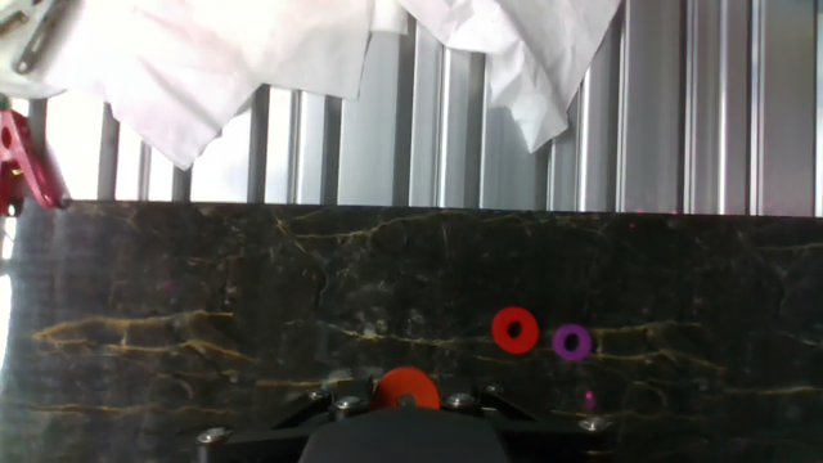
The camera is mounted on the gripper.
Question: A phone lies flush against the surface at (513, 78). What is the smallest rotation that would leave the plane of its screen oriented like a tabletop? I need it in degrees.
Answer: 58

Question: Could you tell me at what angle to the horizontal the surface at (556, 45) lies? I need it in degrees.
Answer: 6

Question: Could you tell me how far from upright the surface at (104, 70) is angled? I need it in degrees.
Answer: 84

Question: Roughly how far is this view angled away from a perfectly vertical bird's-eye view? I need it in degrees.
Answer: 5

